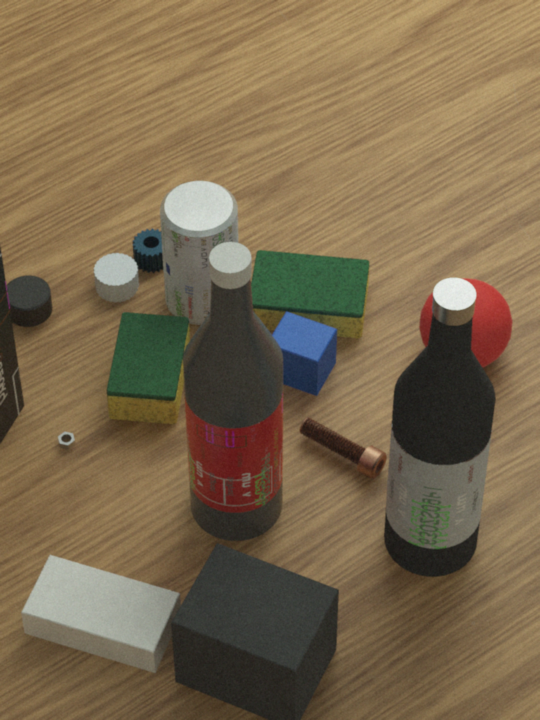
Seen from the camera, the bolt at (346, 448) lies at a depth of one hundred seventy-five centimetres.
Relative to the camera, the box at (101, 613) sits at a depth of one hundred sixty-three centimetres.
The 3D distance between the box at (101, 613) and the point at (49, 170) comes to fifty-two centimetres.
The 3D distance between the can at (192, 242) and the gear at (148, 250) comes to twelve centimetres.
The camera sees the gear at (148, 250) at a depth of one hundred eighty-eight centimetres.
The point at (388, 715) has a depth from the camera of one hundred sixty-one centimetres.
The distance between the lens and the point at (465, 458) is one hundred fifty-seven centimetres.
